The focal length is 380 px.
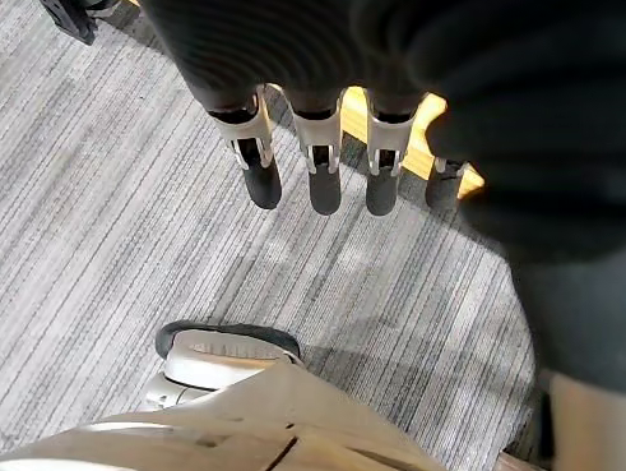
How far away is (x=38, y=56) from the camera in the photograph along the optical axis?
58.4 cm

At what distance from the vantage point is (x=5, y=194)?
552 mm

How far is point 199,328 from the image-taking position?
0.532m

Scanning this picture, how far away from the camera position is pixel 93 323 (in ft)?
1.741

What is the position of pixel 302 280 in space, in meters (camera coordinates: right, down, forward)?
(-0.013, 0.064, 0.547)

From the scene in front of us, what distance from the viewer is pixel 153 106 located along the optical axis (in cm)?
58.1

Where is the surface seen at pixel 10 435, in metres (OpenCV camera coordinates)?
(-0.380, 0.254, 0.503)

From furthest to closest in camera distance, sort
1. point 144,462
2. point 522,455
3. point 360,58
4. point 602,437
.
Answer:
1. point 522,455
2. point 144,462
3. point 360,58
4. point 602,437

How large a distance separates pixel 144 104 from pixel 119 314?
0.291 meters

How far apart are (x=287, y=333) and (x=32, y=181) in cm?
39.0

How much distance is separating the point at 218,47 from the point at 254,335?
1.563ft

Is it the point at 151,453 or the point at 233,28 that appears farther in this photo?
the point at 151,453

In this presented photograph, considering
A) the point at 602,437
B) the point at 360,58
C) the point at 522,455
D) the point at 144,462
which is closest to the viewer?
the point at 602,437

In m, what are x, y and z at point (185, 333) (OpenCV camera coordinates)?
(-0.163, 0.128, 0.507)

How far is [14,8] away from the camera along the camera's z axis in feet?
1.953

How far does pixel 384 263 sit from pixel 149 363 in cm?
34.8

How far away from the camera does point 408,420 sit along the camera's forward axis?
51.3 cm

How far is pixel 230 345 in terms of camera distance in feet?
1.607

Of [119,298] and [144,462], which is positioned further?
[119,298]

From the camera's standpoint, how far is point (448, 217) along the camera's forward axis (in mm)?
571

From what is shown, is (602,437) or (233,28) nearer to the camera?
(602,437)

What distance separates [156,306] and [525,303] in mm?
541

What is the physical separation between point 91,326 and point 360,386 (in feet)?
1.208
